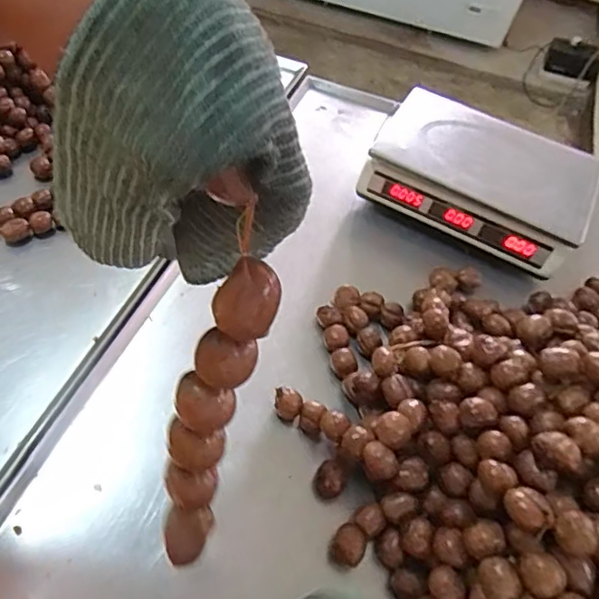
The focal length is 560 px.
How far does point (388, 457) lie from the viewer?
0.67 m

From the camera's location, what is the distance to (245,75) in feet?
0.73

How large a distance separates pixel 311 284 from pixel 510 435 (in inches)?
12.74

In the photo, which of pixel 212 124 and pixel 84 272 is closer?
pixel 212 124

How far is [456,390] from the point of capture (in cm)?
71.6

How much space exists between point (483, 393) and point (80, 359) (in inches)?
19.30

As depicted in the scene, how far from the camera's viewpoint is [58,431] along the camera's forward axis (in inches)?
26.72

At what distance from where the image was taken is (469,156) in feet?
3.16

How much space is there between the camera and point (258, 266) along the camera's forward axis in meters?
0.28

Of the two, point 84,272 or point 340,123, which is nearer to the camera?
point 84,272

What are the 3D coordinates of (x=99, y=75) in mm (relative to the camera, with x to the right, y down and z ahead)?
(-92, -104, 232)

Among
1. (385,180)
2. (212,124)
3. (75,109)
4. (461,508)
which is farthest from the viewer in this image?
(385,180)

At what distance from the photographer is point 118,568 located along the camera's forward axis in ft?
2.06

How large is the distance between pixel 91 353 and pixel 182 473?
0.44m

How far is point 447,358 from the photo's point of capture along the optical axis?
0.72 metres

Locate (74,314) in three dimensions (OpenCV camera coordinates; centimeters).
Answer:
(-32.1, 1.9, 76.0)

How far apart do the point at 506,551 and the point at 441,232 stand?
49.7 cm

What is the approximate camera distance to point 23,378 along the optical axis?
2.280 feet

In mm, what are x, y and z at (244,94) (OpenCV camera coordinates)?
(-23, -87, 222)

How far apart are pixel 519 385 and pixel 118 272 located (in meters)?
0.52

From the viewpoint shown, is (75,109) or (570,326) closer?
(75,109)

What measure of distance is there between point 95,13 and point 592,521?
2.013ft

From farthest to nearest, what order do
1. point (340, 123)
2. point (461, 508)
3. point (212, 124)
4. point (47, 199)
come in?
point (340, 123) > point (47, 199) > point (461, 508) > point (212, 124)
